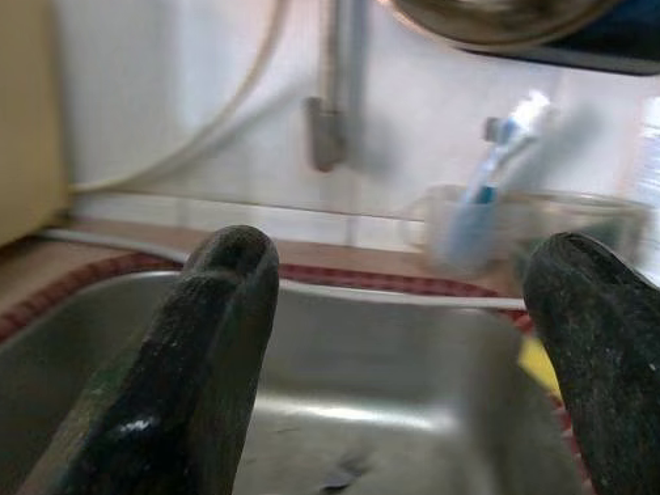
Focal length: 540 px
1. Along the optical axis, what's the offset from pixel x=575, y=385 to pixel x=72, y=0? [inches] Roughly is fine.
Pixel x=72, y=0 sits deeper in the scene than pixel x=575, y=385, by 18 inches.
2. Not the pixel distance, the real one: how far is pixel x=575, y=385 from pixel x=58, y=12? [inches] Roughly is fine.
The segment joining pixel x=575, y=385 and pixel x=58, y=12 has a length of 24 inches.
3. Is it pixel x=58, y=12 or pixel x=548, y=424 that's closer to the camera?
Checking pixel x=58, y=12 against pixel x=548, y=424, the one with less depth is pixel x=548, y=424.
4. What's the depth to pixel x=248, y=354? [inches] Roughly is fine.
Along the camera's viewing axis, pixel x=248, y=354 is 3 inches out.
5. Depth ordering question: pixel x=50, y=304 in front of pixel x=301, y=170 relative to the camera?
yes
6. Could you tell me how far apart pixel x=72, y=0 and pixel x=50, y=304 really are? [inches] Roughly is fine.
Going straight from pixel x=72, y=0 to pixel x=50, y=304 covers 12 inches.
